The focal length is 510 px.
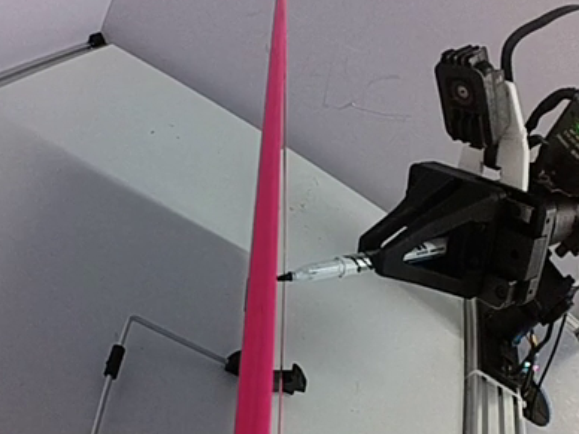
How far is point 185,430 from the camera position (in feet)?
1.219

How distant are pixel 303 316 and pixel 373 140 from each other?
1.289ft

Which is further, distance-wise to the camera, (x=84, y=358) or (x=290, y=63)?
(x=290, y=63)

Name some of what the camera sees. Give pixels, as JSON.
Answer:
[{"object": "wire stand", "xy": [102, 404]}]

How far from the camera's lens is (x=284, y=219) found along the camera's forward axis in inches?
25.60

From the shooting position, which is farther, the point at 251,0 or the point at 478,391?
the point at 251,0

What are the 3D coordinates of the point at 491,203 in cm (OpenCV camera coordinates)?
(11.4, -0.9, 27.2)

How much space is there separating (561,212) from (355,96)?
514 millimetres

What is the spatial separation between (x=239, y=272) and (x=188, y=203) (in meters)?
0.108

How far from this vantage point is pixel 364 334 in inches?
22.25

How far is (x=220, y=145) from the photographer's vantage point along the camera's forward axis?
71.8 centimetres

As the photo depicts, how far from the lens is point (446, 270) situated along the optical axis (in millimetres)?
284

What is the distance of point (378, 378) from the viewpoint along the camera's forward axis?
0.523 m

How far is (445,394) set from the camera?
21.94 inches

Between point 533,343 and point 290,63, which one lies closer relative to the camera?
point 533,343

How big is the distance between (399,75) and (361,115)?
92 mm

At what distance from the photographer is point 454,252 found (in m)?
0.288

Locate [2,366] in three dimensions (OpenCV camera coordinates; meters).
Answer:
(-0.217, 0.111, 0.331)
